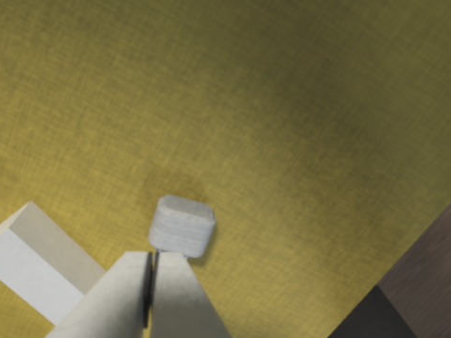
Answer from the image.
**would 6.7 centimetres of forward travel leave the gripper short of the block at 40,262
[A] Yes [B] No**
A

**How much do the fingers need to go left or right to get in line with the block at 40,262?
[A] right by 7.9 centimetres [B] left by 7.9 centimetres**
B

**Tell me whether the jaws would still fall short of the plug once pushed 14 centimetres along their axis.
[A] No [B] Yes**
A

